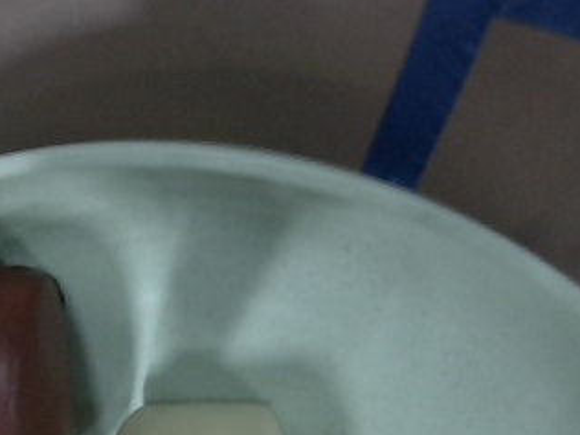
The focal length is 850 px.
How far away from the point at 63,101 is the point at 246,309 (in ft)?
0.17

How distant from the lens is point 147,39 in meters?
0.14

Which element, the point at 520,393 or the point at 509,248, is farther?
the point at 520,393

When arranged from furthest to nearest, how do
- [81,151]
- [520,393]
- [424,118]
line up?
1. [520,393]
2. [424,118]
3. [81,151]

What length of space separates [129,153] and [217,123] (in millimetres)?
29

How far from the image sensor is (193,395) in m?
0.18

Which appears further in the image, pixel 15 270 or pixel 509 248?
pixel 15 270

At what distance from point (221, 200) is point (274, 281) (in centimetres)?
2.1

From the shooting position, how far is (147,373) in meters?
0.17

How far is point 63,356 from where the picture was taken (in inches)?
6.14

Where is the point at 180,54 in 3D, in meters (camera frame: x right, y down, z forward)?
(-0.018, -0.027, 0.139)

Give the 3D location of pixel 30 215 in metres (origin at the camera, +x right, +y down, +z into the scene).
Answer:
(-0.047, 0.000, 0.151)

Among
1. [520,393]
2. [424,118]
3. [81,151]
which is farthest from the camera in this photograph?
[520,393]

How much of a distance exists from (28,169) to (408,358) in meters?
0.08

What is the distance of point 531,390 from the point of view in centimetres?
16.1

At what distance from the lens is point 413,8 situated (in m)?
0.13

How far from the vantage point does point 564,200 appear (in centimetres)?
14.6

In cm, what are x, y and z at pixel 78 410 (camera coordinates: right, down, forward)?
(-4.6, 4.2, 18.2)

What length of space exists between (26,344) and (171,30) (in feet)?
0.19

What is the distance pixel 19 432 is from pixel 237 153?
0.205 feet

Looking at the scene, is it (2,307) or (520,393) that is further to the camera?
(520,393)

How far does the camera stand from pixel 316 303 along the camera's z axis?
6.26 inches

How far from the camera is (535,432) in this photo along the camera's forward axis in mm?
167
